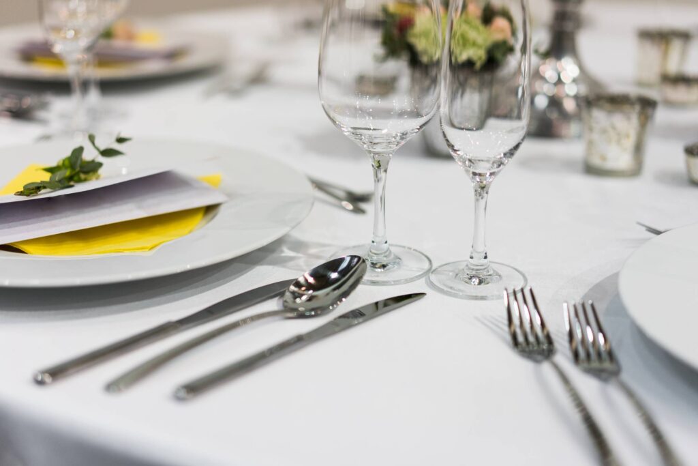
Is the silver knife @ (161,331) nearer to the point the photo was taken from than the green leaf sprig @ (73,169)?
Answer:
Yes
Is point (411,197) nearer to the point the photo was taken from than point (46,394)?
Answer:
No
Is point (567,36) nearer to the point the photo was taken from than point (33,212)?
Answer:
No
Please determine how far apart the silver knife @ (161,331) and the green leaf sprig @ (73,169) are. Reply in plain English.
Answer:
0.175 m or so.
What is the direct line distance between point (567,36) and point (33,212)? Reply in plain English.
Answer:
I get 0.556 m.
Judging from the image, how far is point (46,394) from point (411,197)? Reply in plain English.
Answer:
approx 0.343 m
